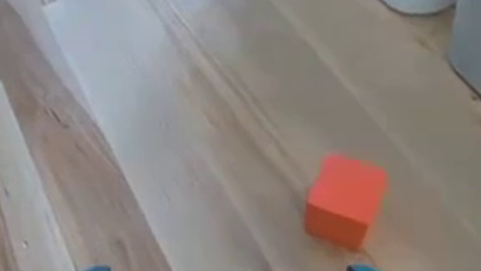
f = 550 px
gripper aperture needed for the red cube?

3.2 centimetres

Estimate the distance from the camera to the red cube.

24.5 centimetres

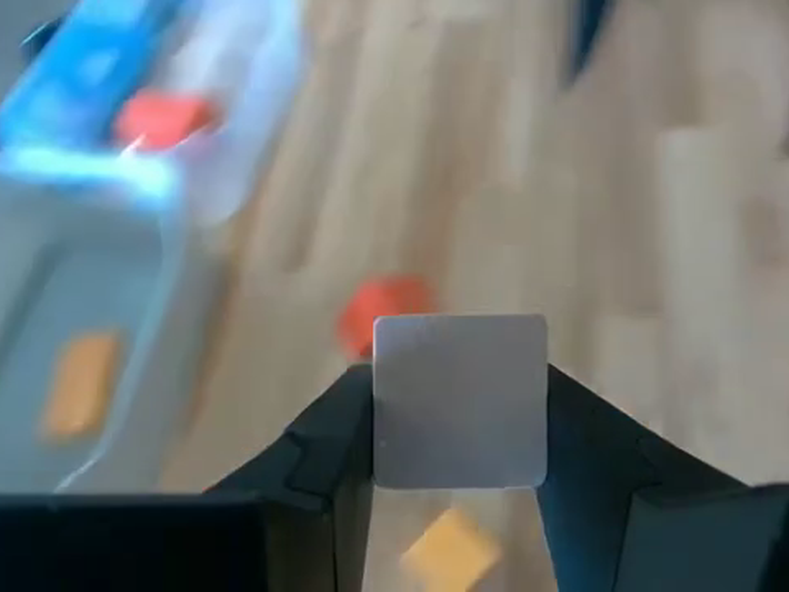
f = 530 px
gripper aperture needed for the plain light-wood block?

2.9 centimetres

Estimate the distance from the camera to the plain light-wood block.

8.7 centimetres

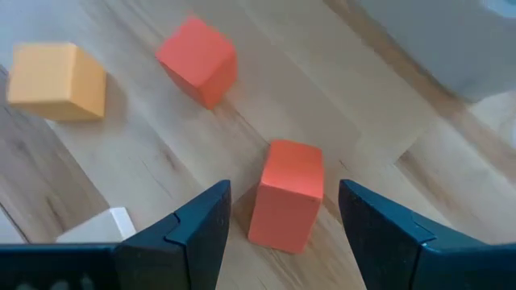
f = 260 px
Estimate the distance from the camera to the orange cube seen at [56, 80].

12.4 centimetres

